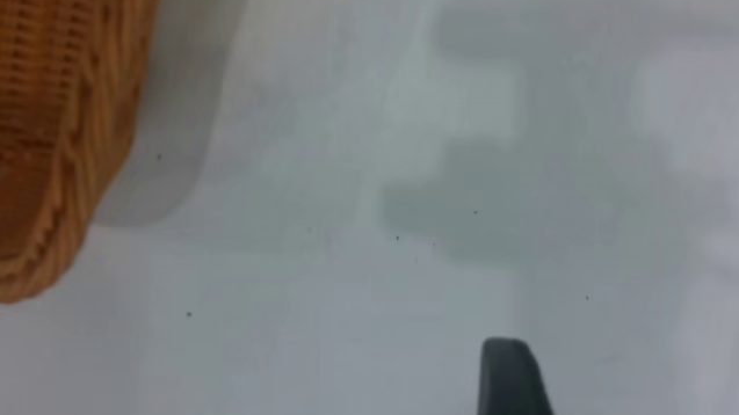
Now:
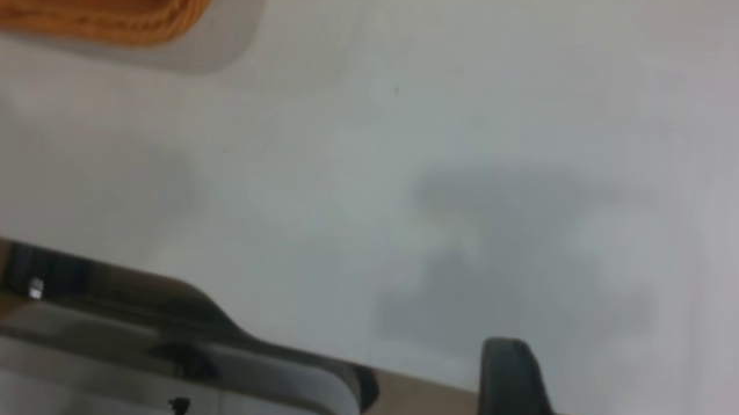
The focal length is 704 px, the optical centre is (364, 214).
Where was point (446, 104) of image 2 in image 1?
[457, 251]
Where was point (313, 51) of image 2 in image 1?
[287, 192]
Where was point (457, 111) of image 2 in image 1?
[472, 260]
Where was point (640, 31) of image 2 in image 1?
[711, 156]
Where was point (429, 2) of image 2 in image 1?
[433, 127]
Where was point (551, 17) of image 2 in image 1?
[593, 142]
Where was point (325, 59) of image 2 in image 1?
[303, 201]
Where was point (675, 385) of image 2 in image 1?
out of view
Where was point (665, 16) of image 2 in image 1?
out of view
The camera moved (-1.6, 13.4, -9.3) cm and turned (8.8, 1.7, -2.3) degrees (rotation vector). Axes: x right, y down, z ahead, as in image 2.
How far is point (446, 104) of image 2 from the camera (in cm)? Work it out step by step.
Same point in image 1: (457, 251)
Lens distortion: small
With the camera's turn undone = (457, 251) rotated by (-8.8, -1.7, 2.3) degrees = (434, 364)
Shift in y = 364 - 104 = 260 px
Pixels from centre = 364 - 214 = 150 px
Depth = (focal length * move down - pixels from centre * move ahead) / shift = (704 * 13.4 - 150 * (-9.3)) / 260 = (9433.6 - (-1395)) / 260 = 10828.6 / 260 = 41.6 cm
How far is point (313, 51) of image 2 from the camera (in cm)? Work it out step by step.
Same point in image 1: (287, 192)
Lens distortion: small
With the camera's turn undone = (287, 192) rotated by (-8.8, -1.7, 2.3) degrees = (264, 297)
Shift in y = 297 - 51 = 246 px
Pixels from centre = 297 - 214 = 83 px
Depth = (focal length * move down - pixels from centre * move ahead) / shift = (704 * 13.4 - 83 * (-9.3)) / 246 = (9433.6 - (-771.9)) / 246 = 10205.5 / 246 = 41.5 cm
